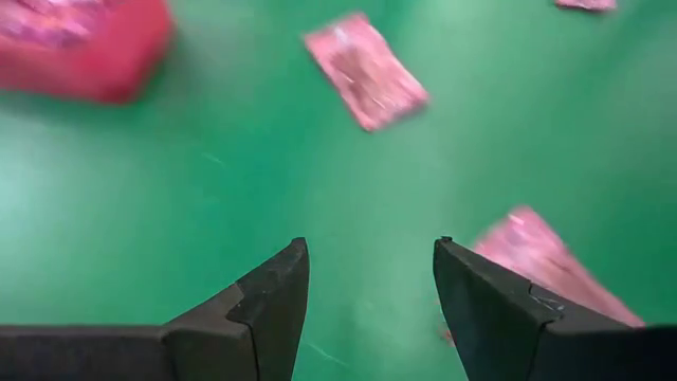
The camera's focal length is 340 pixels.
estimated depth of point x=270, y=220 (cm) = 24.1
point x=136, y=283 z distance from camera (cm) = 22.1
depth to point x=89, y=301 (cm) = 21.5
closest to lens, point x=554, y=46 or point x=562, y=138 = point x=562, y=138
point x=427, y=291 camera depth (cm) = 22.4
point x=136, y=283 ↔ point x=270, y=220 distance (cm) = 9.4
